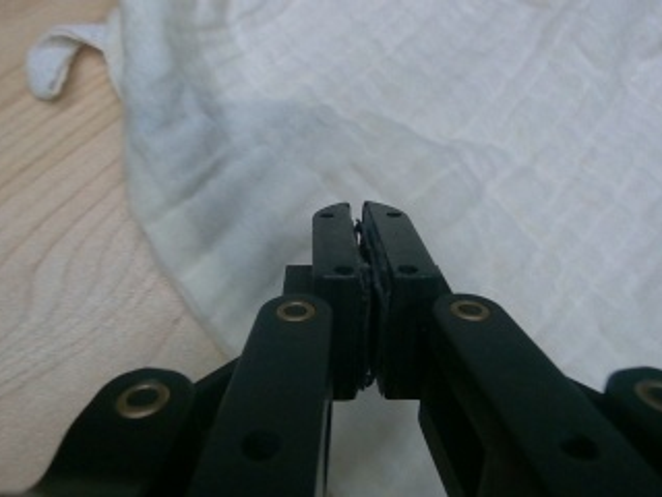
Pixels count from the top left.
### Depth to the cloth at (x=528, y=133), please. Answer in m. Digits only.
0.134

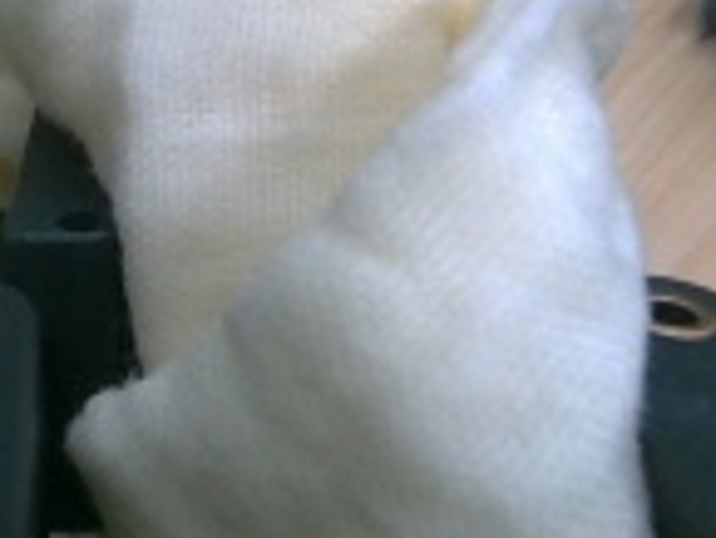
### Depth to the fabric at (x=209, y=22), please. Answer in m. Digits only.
0.080

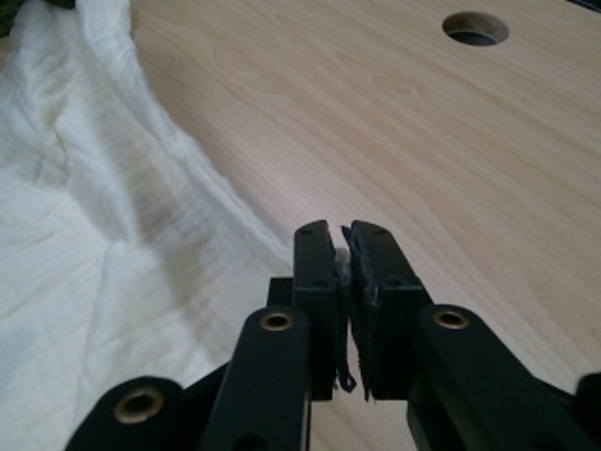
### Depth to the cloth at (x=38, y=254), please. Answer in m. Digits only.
0.210

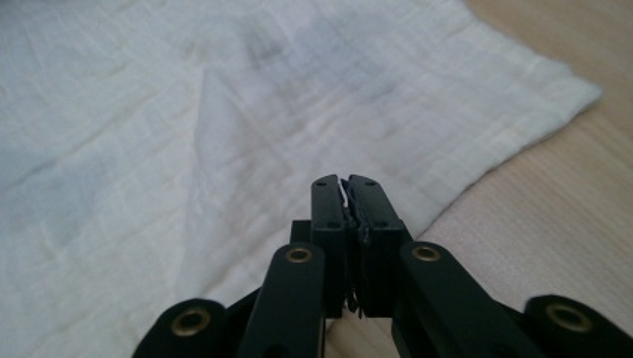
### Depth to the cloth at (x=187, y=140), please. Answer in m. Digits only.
0.147

